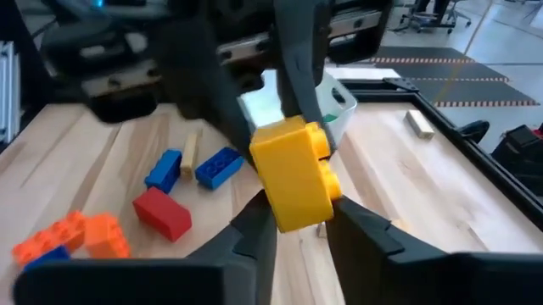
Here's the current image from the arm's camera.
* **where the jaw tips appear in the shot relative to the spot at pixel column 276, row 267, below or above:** above
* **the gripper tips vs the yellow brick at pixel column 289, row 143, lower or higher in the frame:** lower
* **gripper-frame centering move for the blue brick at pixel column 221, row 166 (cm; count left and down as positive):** (8.5, 9.0)
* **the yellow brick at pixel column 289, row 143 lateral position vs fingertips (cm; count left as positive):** 0.7
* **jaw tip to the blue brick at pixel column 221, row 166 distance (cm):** 27.4
